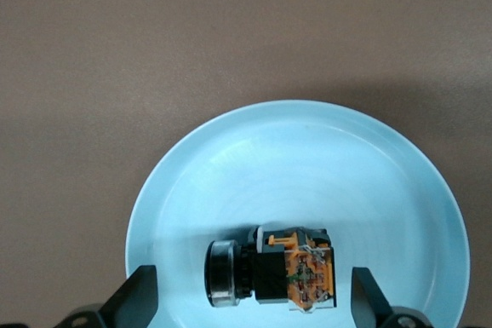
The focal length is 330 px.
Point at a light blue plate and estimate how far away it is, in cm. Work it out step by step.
Location: (275, 164)
Edges: (128, 230), (465, 230)
Size in the image = 465 - 128 = 337 px
Physical size: about 17.8 cm
Distance from the camera = focal length * physical size / size in the image = 330 * 17.8 / 337 = 17.4 cm
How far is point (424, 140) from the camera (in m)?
0.18
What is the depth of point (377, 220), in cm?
18.5
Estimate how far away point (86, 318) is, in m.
0.10
